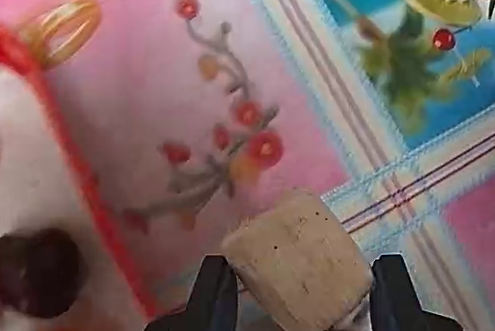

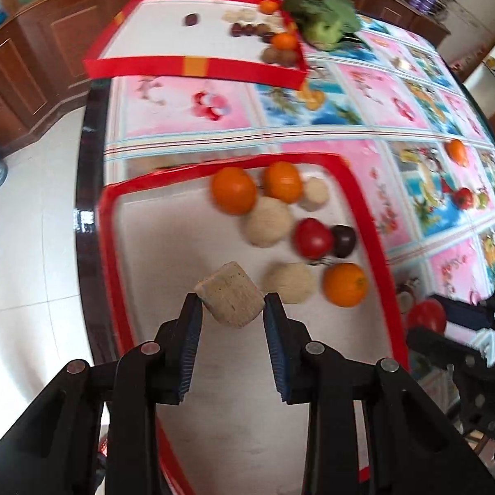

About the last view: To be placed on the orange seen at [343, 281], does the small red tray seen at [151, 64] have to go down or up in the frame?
down
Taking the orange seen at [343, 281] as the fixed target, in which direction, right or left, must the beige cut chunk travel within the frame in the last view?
right
